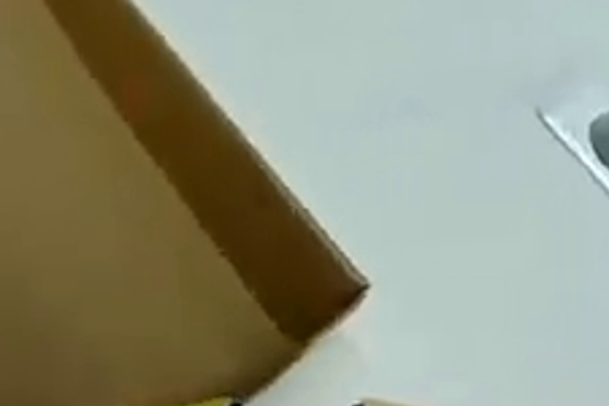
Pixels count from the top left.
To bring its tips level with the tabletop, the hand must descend 75mm.
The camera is 212mm above the tabletop.
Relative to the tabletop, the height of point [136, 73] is 32mm.
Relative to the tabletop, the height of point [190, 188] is 21mm.
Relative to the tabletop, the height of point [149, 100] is 30mm.
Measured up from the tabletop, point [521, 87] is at 0mm.
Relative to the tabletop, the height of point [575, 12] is 0mm.
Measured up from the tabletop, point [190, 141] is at 33mm.
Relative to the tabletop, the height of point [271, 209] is 40mm.
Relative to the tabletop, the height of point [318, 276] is 38mm.
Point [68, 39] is 16mm above the tabletop.
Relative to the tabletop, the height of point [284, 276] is 29mm.
